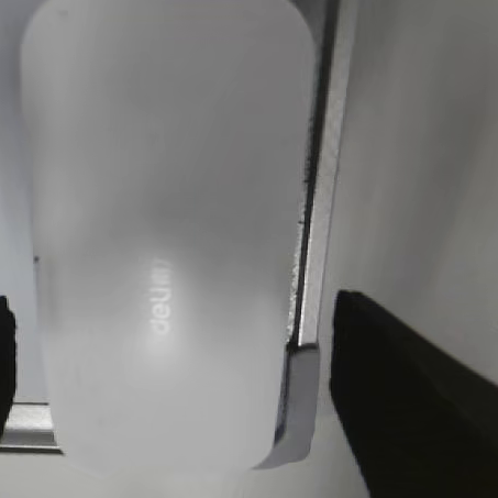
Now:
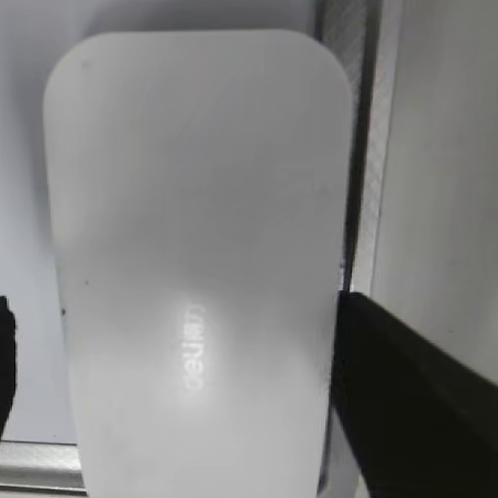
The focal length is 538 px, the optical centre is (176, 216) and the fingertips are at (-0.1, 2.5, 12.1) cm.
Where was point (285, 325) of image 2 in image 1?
[248, 272]
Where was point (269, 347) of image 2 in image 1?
[233, 292]
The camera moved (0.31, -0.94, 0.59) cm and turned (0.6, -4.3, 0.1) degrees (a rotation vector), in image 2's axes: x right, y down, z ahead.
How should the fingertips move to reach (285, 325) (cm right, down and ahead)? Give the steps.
Match in image 1: (248, 272)
Lens distortion: small
With the camera's turn undone = (248, 272) rotated by (-0.6, 4.3, -0.1) degrees = (290, 278)
Disparity in y = 278 - 325 = -47 px
Pixels from centre = 278 - 216 = 62 px
Depth = (focal length × move down - pixels from centre × move ahead) / disparity = (538 × (-0.94) - 62 × 0.59) / (-47) = (-505.72 - 36.58) / (-47) = -542.3 / (-47) = 11.5 cm
Right of the camera = (x - centre x) × depth / focal length = (285 - 176) × 11.5 / 538 = 2.3 cm
Down from the camera = (y - centre y) × depth / focal length = (325 - 216) × 11.5 / 538 = 2.3 cm
Offset = (right, down, depth) - fingertips = (2.3, 2.3, 11.5) - (-0.1, 2.5, 12.1) = (2.4, -0.2, -0.6) cm
If I closed now, would that point be between the fingertips? maybe
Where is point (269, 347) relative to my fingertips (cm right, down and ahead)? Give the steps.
Match in image 1: (233, 292)
Lens distortion: small
With the camera's turn undone = (233, 292) rotated by (-0.6, 4.3, -0.1) degrees = (274, 298)
Disparity in y = 298 - 347 = -49 px
Pixels from centre = 298 - 216 = 82 px
Depth = (focal length × move down - pixels from centre × move ahead) / disparity = (538 × (-0.94) - 82 × 0.59) / (-49) = (-505.72 - 48.38) / (-49) = -554.1 / (-49) = 11.3 cm
Right of the camera = (x - centre x) × depth / focal length = (269 - 176) × 11.3 / 538 = 2.0 cm
Down from the camera = (y - centre y) × depth / focal length = (347 - 216) × 11.3 / 538 = 2.8 cm
Offset = (right, down, depth) - fingertips = (2.0, 2.8, 11.3) - (-0.1, 2.5, 12.1) = (2.1, 0.3, -0.8) cm
If I closed now, would that point be between the fingertips? maybe
